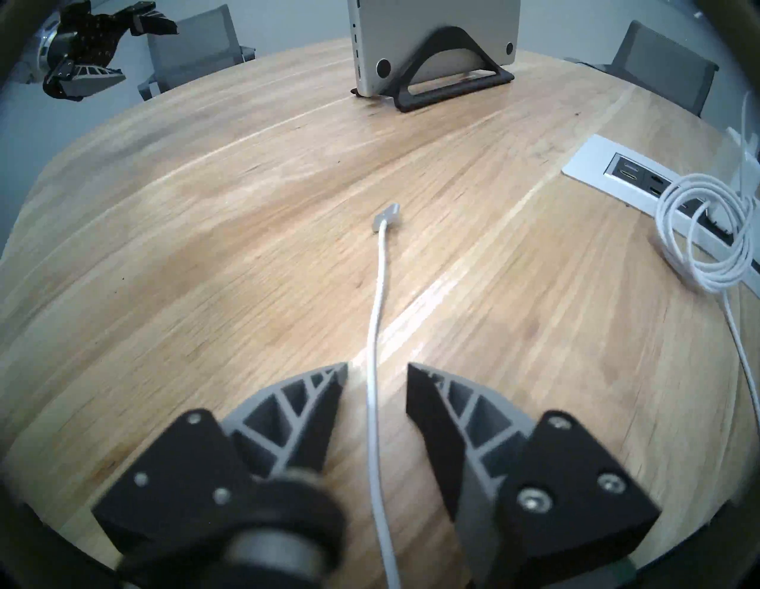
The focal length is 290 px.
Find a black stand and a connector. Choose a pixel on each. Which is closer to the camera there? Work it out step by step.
Black stand: at (449, 37), depth: about 30.2 cm
Connector: at (389, 215), depth: about 17.3 cm
Compare the depths: 17.3 < 30.2
Closer: connector
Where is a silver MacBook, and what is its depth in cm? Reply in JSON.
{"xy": [389, 29], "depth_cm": 26.4}
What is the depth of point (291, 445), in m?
0.067
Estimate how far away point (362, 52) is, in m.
0.266
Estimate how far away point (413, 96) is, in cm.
30.0
